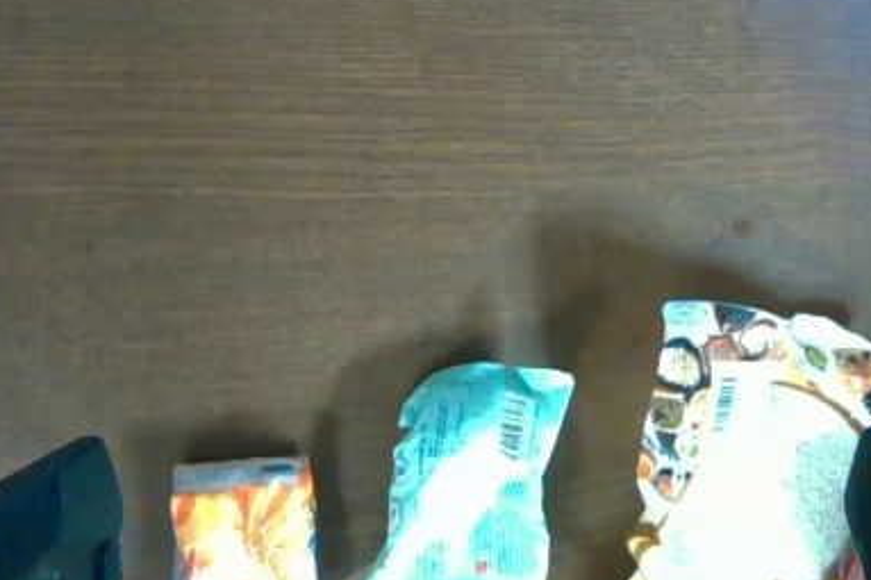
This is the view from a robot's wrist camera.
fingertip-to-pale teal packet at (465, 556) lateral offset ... left: 1 cm
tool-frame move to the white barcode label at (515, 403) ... right: 1 cm, then down: 12 cm, then forward: 16 cm
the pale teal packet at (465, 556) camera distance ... 29 cm
